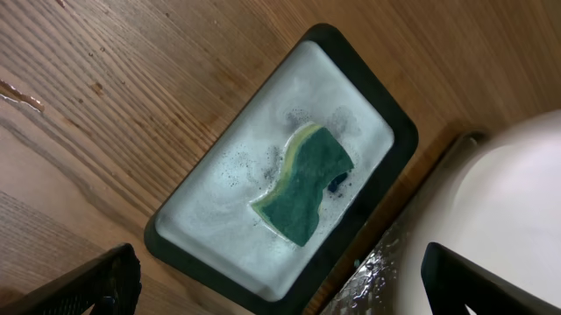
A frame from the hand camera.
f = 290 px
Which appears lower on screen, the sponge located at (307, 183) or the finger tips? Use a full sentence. The finger tips are lower in the photo.
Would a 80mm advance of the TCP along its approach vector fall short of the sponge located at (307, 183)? yes
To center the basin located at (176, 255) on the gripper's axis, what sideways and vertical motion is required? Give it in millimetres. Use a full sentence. Aligning the claw with the basin located at (176, 255) in the gripper's own frame takes 105mm left and 142mm down.
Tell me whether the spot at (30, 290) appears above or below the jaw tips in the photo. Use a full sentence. The spot at (30, 290) appears below the jaw tips in the photo.
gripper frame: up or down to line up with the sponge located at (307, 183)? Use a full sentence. For pointing at the sponge located at (307, 183), the required vertical shift in the gripper frame is down.
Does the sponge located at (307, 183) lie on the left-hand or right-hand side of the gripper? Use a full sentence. Relative to my fingers, the sponge located at (307, 183) is on my right.
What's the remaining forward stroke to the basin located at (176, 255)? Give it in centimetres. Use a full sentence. For the fingertips to be even with the basin located at (176, 255), the arm must advance 14.3cm.
